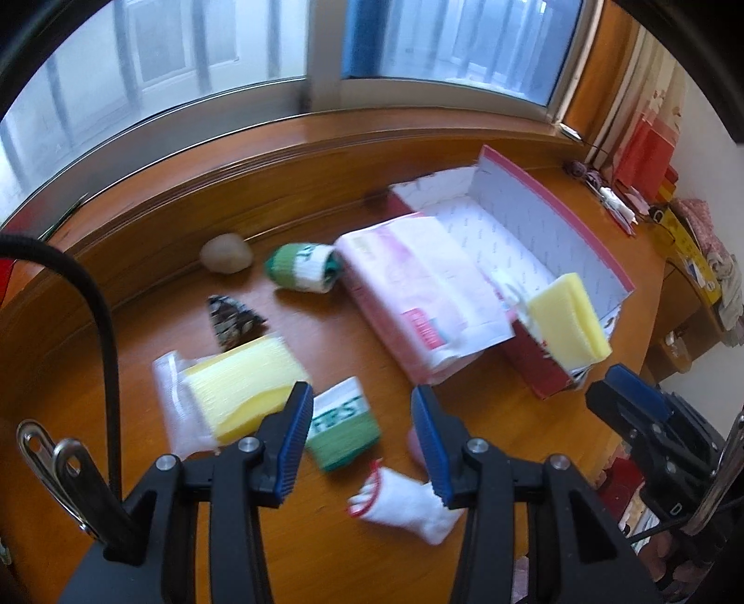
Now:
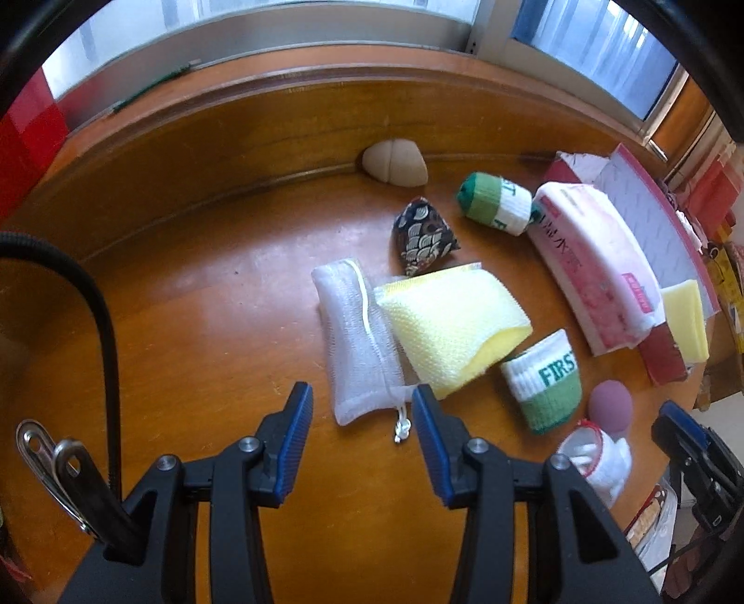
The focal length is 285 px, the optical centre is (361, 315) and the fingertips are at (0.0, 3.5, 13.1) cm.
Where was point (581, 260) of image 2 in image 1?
[374, 305]
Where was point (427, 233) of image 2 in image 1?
[223, 320]
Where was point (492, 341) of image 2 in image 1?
[251, 403]
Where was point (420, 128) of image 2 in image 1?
[248, 213]
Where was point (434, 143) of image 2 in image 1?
[263, 221]
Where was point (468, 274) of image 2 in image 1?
[252, 347]
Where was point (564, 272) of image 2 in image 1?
[373, 318]
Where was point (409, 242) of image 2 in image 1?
[215, 329]
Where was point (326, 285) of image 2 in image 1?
[157, 375]
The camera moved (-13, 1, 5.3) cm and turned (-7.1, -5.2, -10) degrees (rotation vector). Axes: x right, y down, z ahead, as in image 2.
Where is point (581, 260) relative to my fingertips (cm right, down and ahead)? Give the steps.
Same point in image 1: (374, 305)
Lens distortion: too large to triangulate
Depth ≈ 16.3 cm
Right of the camera ≈ 16.5 cm
Down from the camera ≈ -4.1 cm
Offset = (right, down, depth) - fingertips = (16.5, -4.1, 16.3) - (0.0, 3.5, 13.1) = (16.5, -7.6, 3.2) cm
Between the fingers? no
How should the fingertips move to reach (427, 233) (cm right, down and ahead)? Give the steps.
Same point in image 1: (223, 320)
Lens distortion: too large to triangulate
Depth ≈ 16.8 cm
Right of the camera ≈ 4.1 cm
Down from the camera ≈ -5.1 cm
Offset = (right, down, depth) - fingertips = (4.1, -5.1, 16.8) - (0.0, 3.5, 13.1) = (4.1, -8.6, 3.7) cm
Between the fingers? no
